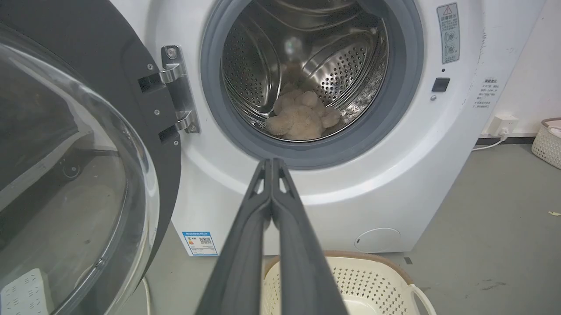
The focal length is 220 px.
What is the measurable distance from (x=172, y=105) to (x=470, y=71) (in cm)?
44.0

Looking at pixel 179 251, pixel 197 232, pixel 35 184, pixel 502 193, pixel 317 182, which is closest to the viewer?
pixel 35 184

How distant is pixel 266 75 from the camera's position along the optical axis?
2.250ft

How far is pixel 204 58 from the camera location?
31.0 centimetres

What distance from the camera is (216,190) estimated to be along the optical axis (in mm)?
433

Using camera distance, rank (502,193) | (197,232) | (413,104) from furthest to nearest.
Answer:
(502,193) > (197,232) > (413,104)

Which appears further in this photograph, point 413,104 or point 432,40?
point 413,104

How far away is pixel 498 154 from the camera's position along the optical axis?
0.934 meters

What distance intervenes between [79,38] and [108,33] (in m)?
0.029

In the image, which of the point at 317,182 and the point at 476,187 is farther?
the point at 476,187

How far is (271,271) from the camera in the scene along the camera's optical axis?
43.4cm

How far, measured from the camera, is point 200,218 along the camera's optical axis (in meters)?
0.482

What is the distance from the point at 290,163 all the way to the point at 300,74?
0.383 m

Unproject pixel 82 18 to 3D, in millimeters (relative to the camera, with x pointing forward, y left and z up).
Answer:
(187, 179, 123)

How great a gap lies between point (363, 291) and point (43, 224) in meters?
0.571

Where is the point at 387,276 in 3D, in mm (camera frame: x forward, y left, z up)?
(430, -226, -258)

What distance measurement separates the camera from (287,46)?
63.7cm

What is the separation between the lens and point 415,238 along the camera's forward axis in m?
0.531

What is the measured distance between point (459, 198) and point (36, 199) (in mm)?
1055

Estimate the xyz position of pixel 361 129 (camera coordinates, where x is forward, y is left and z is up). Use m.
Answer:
(0.416, -0.163, 0.043)

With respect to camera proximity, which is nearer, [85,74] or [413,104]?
[85,74]

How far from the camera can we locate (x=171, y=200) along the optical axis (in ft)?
1.117

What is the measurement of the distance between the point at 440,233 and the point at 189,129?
765mm
